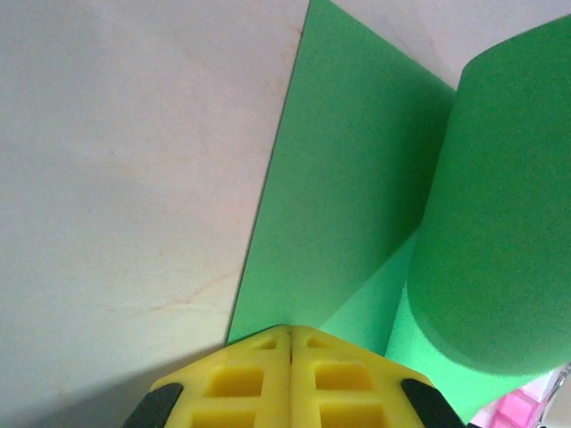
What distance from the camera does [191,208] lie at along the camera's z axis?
6.5 centimetres

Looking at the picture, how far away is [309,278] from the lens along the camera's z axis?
91 mm

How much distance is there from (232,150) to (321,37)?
0.03 metres

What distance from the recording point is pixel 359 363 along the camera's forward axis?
7.0cm

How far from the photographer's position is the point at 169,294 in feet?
0.22

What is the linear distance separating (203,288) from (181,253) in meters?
0.01

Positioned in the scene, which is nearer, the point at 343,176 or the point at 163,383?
the point at 163,383

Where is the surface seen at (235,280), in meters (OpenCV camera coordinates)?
(-0.011, 0.015, 0.077)

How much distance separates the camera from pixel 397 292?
0.12 m

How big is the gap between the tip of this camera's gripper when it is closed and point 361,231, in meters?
0.04

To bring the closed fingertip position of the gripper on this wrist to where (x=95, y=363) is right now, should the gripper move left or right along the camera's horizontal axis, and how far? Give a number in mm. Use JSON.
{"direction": "left", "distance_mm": 36}

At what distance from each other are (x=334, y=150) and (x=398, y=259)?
0.05 m

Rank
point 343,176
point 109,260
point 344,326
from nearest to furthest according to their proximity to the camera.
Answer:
point 109,260 → point 343,176 → point 344,326

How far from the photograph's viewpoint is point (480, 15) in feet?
0.34

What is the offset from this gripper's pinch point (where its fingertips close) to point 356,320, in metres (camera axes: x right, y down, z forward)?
(0.021, -0.001, 0.018)

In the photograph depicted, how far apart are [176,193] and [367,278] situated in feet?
0.22

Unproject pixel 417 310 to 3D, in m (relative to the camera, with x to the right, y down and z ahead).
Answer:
(0.035, 0.026, 0.093)

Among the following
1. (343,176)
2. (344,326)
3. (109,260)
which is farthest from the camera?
(344,326)

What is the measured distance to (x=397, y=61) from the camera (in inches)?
3.44

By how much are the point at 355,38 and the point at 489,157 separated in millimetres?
38

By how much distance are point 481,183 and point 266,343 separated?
0.06 metres

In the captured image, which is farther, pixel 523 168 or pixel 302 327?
pixel 302 327

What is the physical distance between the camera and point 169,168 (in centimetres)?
6.0

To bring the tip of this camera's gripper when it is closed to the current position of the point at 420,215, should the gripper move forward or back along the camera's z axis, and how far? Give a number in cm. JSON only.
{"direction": "forward", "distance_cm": 2.3}

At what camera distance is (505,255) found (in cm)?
7.0

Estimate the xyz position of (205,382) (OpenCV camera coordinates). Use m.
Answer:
(-0.015, 0.031, 0.064)

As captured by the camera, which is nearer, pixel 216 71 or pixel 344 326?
pixel 216 71
